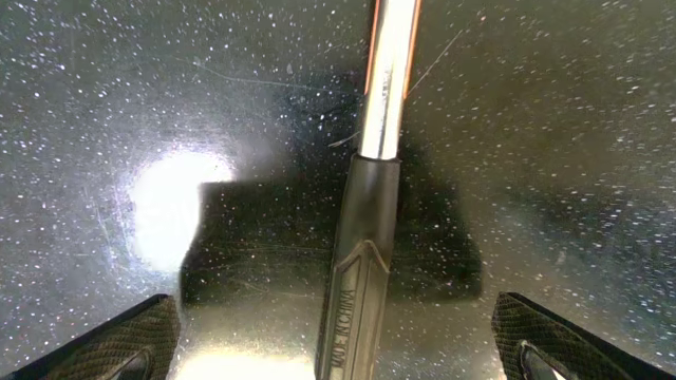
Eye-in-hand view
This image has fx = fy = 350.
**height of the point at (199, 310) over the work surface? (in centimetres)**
0.0 centimetres

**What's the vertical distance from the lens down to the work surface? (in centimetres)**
9.5 centimetres

